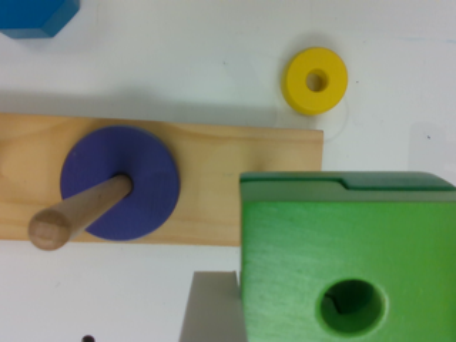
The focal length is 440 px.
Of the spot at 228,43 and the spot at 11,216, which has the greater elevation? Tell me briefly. It's the spot at 11,216.
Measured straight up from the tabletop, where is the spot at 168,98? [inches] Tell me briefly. It's 0.0 in up.
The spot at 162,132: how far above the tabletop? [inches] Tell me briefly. Its height is 0.8 in.
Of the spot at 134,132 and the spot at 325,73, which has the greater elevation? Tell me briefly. The spot at 134,132 is higher.
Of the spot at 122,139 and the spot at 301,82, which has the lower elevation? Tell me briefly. It's the spot at 301,82.
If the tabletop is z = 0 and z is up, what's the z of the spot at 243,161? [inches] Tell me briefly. It's 0.8 in up.
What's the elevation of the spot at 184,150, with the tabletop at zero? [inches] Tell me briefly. Its height is 0.8 in.
